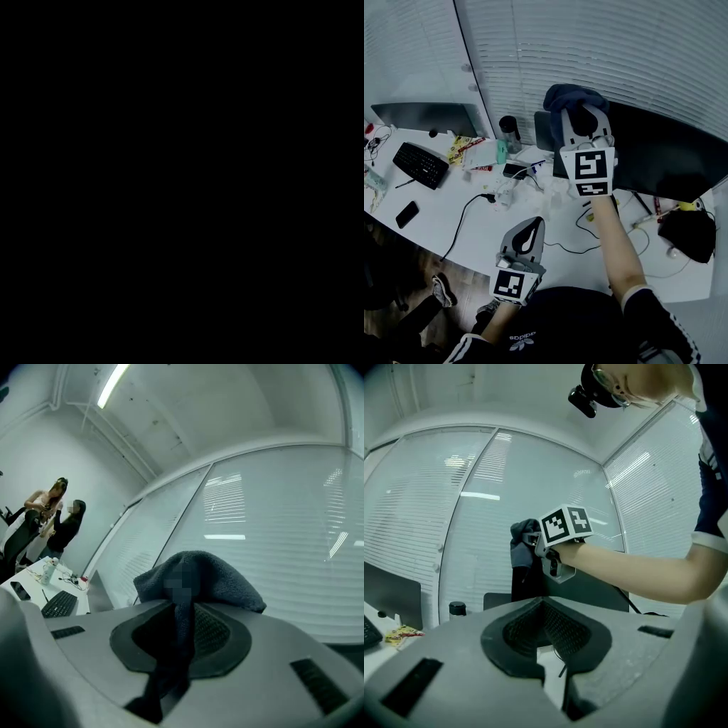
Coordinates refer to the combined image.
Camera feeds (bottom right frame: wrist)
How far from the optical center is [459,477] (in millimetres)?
475

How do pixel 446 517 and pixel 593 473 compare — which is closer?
pixel 446 517

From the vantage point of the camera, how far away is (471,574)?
421mm

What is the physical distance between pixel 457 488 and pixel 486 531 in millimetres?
328

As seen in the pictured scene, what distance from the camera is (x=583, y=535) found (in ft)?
0.61

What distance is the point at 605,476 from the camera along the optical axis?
107.2 cm

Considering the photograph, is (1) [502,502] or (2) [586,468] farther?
(2) [586,468]

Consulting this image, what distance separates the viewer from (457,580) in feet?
1.27

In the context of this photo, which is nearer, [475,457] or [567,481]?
[475,457]

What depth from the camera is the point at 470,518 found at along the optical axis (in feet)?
1.54

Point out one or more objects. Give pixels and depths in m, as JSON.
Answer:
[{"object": "monitor", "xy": [596, 591], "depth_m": 0.413}, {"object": "cloth", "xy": [519, 543], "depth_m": 0.326}]

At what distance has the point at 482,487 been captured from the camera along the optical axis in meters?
0.53

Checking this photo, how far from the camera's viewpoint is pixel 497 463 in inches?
23.41

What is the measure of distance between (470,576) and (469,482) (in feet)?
1.76

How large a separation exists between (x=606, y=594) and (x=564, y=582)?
241mm

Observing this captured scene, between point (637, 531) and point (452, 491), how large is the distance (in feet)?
4.51

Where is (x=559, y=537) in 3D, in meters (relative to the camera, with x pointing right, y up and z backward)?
(0.025, 0.016, -0.191)

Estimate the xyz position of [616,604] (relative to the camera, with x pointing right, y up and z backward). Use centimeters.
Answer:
(34.8, -28.9, -44.3)
